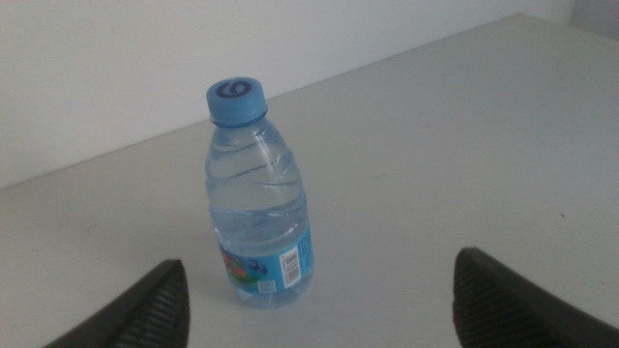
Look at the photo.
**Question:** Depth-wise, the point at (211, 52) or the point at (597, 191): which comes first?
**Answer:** The point at (597, 191) is nearer.

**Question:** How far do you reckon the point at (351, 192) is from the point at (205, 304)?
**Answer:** Somewhere around 6.6 inches.

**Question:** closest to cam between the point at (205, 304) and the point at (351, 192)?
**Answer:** It looks like the point at (205, 304) is nearer.

